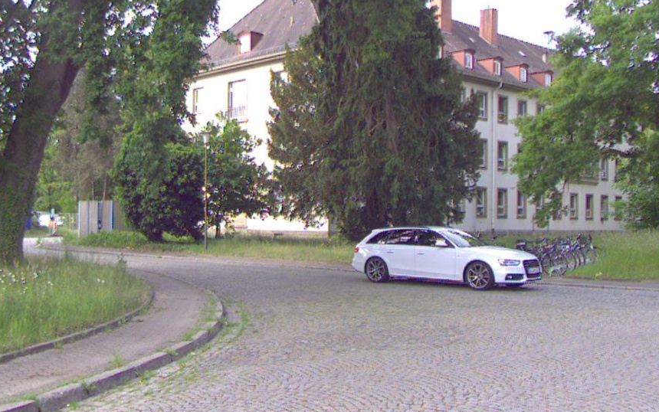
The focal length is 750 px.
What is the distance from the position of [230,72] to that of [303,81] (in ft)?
59.0

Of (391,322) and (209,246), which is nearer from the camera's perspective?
(391,322)

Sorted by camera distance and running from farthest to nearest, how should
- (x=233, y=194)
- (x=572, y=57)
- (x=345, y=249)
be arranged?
1. (x=572, y=57)
2. (x=233, y=194)
3. (x=345, y=249)

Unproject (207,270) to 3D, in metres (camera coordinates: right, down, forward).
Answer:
(-3.54, 1.79, 21.50)

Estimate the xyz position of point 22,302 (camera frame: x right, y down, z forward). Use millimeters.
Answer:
(-3934, 1202, 9196)

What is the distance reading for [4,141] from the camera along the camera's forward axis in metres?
17.8

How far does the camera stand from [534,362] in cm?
863

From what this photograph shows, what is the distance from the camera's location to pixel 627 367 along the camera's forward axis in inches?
336

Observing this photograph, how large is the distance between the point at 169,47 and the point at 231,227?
3112 centimetres

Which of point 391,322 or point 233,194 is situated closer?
point 391,322

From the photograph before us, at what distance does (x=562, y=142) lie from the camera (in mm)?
43085

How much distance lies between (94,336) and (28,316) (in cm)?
89

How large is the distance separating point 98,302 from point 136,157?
3697 mm

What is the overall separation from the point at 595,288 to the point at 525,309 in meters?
5.26

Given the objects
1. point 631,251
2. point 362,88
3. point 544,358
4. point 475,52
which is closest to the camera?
point 544,358

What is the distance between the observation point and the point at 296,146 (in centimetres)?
3419

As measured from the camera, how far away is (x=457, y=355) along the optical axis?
9.00 meters

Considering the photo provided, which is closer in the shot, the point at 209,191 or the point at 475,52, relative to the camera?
the point at 209,191

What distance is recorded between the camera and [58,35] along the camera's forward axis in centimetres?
1375

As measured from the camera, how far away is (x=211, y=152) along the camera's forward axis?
38.1m

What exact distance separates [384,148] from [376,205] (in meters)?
5.18

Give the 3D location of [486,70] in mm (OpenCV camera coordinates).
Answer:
(11893, -10260, 62788)

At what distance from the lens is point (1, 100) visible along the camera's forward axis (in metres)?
16.9
